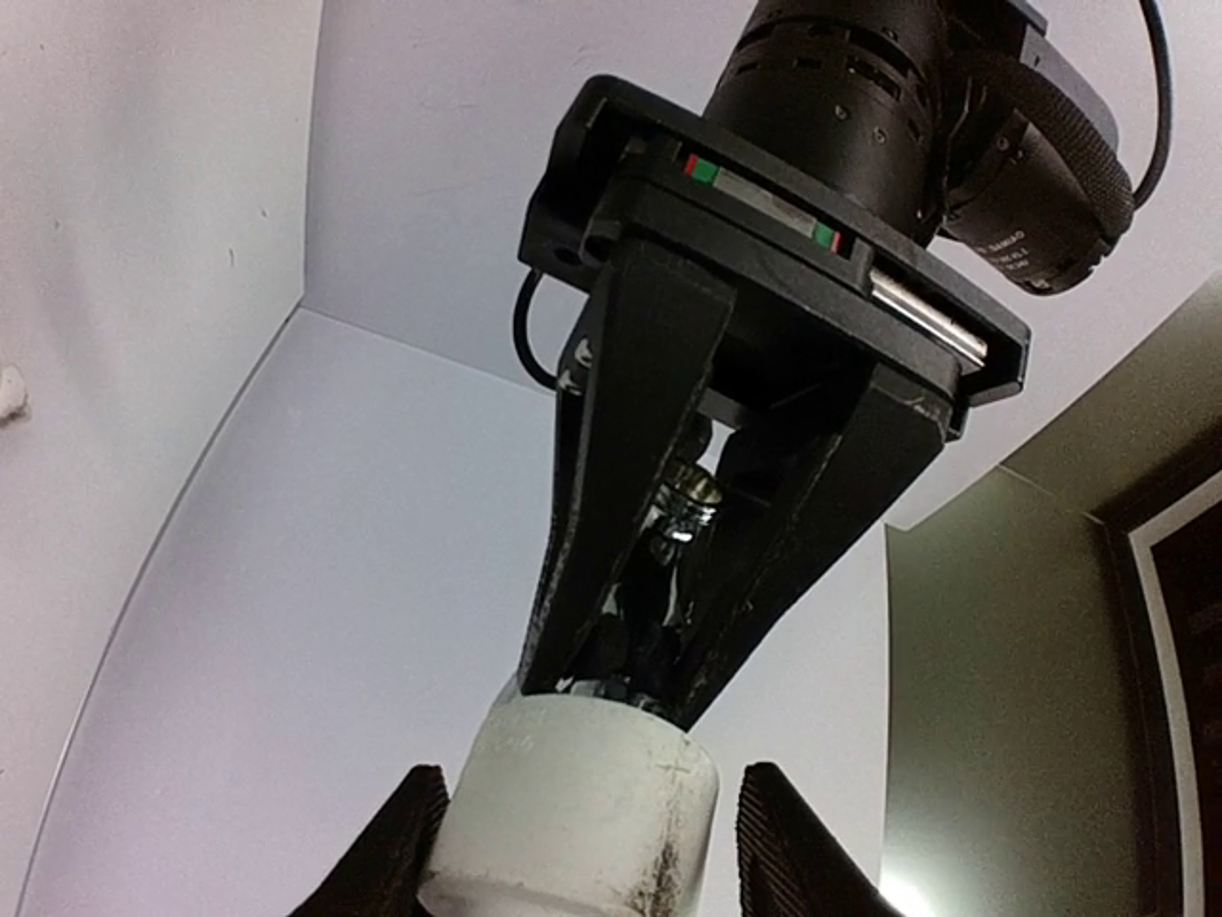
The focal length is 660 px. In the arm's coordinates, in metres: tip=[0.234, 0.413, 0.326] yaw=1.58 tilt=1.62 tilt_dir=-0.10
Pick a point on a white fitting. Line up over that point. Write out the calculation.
White fitting: at (569, 822)
Going straight down, the gripper lands at: (470, 759)
Error right in the picture ≈ 0.016 m
Error up in the picture ≈ 0.015 m (measured in the arm's xy plane; from this camera angle, the point appears below the landing spot)
Picture right, in the arm's axes = (cos(yaw), sin(yaw)) = (cos(1.58), sin(1.58)) = (-0.009, 1.000)
Picture up, in the arm's axes = (-sin(yaw), cos(yaw)) = (-1.000, -0.009)
Move = error right * picture right + error up * picture up = 0.016 * (-0.009, 1.000) + 0.015 * (-1.000, -0.009) = (-0.015, 0.016) m
Goal = tip + move = (0.234, 0.413) + (-0.015, 0.016) = (0.219, 0.429) m
Distance to move = sqrt((-0.015)^2 + 0.016^2) = 0.022 m
Lined up before the move (within 0.02 m)? 0.022 >= 0.02, so no
